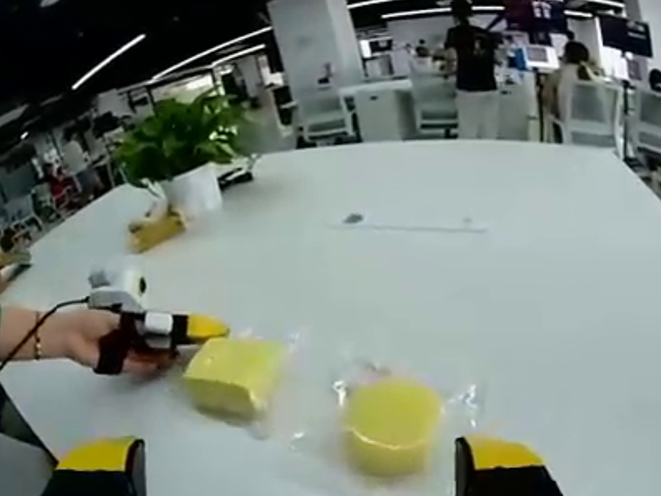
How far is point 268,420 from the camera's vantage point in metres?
0.31

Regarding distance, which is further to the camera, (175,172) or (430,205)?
(175,172)

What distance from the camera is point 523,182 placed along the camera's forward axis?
27.24 inches

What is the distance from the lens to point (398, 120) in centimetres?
313.3

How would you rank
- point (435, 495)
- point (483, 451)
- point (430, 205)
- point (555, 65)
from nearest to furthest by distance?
point (483, 451), point (435, 495), point (430, 205), point (555, 65)

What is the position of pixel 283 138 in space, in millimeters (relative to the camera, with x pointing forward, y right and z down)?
(4904, -649, -1597)

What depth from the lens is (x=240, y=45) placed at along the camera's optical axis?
4879 mm

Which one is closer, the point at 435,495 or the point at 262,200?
the point at 435,495

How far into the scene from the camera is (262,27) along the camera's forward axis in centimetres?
473.4

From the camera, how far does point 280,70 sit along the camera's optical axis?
5.15 m

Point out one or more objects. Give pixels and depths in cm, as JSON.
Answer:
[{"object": "potted plant", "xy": [177, 153], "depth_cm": 74.6}, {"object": "square yellow silicone block", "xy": [233, 376], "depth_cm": 31.7}, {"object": "white table", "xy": [530, 278], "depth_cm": 41.8}]

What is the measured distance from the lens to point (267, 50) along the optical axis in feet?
16.27

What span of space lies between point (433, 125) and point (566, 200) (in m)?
2.81

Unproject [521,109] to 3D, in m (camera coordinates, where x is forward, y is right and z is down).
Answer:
(2.664, 1.738, -1.295)

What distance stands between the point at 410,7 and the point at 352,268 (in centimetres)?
635.5

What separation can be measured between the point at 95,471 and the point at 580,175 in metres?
0.95

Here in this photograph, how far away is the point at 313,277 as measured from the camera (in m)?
0.52

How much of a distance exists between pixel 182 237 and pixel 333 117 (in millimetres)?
2955
